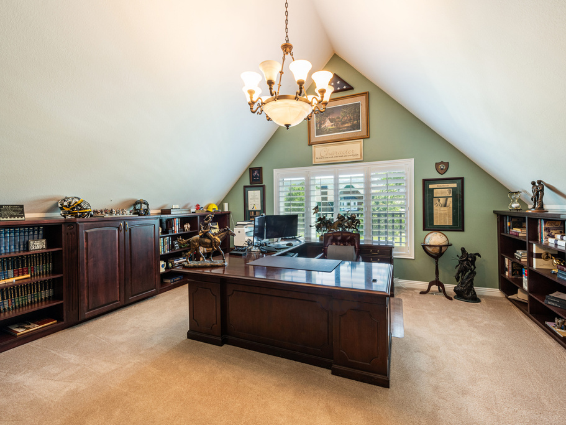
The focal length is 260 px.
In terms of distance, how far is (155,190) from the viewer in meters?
4.42

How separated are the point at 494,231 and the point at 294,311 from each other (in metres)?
3.61

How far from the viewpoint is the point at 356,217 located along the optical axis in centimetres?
474

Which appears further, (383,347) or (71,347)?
(71,347)

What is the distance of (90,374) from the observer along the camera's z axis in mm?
2317

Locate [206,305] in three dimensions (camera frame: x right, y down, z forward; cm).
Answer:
(-79, 97, 278)

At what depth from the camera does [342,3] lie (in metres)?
2.87

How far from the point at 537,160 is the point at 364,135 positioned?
2517 mm

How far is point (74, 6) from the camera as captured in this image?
2090 millimetres

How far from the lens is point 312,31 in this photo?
152 inches

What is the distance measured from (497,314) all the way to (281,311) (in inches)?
114

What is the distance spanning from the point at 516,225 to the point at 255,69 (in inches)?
168

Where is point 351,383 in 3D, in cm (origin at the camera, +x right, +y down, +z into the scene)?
(55, 136, 207)

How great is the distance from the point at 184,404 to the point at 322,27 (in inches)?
191

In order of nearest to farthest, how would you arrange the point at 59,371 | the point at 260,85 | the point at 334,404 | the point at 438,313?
1. the point at 334,404
2. the point at 59,371
3. the point at 438,313
4. the point at 260,85

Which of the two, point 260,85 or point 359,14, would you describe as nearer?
point 359,14

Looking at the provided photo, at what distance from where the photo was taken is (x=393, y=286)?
13.7ft

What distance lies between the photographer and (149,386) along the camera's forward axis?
7.00 ft

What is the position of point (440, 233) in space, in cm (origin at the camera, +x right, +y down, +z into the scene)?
(251, 33, 408)

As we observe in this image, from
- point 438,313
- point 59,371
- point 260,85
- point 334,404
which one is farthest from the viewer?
point 260,85

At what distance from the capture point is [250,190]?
18.8 ft

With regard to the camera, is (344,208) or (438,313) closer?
(438,313)

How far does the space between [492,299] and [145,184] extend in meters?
5.54
